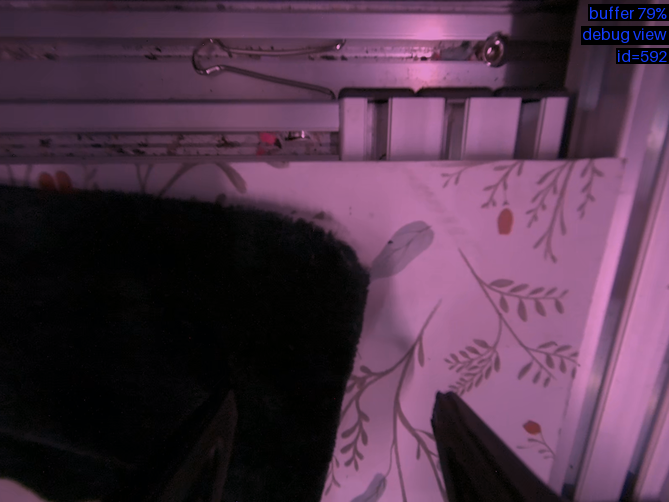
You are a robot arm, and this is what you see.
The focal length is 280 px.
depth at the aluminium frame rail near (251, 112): 11 centimetres
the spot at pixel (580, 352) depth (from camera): 12 centimetres
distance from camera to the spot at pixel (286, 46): 13 centimetres
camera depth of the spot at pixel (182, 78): 13 centimetres
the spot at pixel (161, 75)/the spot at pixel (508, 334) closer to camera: The spot at pixel (508, 334)
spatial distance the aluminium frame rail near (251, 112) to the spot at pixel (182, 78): 5 centimetres
